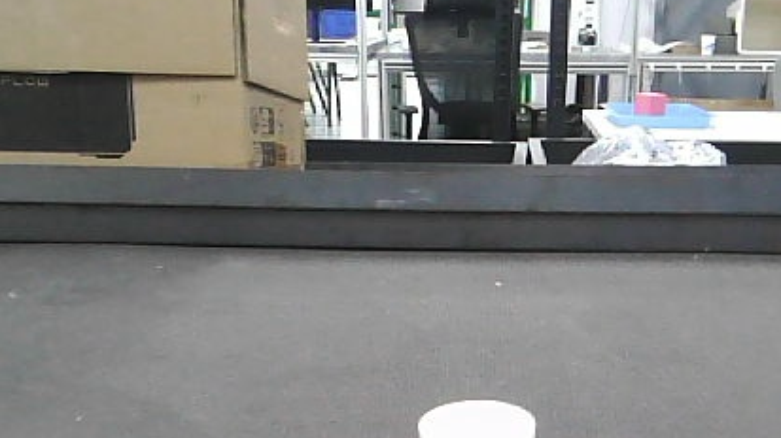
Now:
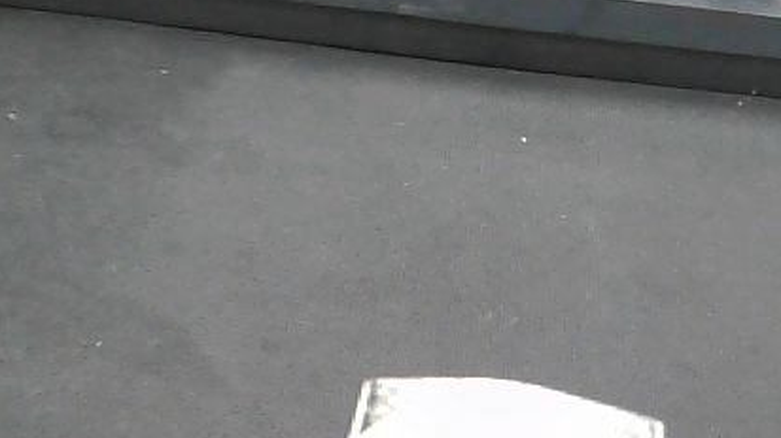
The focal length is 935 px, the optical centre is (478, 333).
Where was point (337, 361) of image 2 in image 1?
[324, 416]
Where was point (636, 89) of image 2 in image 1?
[598, 253]
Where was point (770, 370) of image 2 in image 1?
[767, 399]
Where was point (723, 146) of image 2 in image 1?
[686, 278]
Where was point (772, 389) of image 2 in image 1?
[772, 410]
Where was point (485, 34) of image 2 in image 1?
[454, 215]
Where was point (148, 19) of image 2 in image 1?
[147, 238]
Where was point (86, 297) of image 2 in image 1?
[69, 391]
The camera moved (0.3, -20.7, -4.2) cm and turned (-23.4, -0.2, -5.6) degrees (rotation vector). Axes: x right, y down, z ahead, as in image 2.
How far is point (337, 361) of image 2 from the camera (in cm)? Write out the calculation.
Match in image 1: (324, 416)
Lens distortion: small
Corrected for the turn = (324, 416) rotated by (23.4, 0.2, 5.6) degrees = (331, 7)
Shift in y = 7 - 361 = -354 px
Pixels from centre = 7 - 333 = -326 px
Depth = (focal length × move down - pixels from centre × move ahead) / shift = (935 × (-20.7) - (-326) × (-4.2)) / (-354) = (-19354.5 - 1369.2) / (-354) = -20723.7 / (-354) = 58.5 cm
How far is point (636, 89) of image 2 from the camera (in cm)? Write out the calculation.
Match in image 1: (598, 253)
Lens distortion: small
Corrected for the turn = (598, 253) rotated by (23.4, 0.2, 5.6) degrees = (646, -155)
Shift in y = -155 - 89 = -244 px
Pixels from centre = -155 - 333 = -488 px
Depth = (focal length × move down - pixels from centre × move ahead) / shift = (935 × (-20.7) - (-488) × (-4.2)) / (-244) = (-19354.5 - 2049.6) / (-244) = -21404.1 / (-244) = 87.7 cm
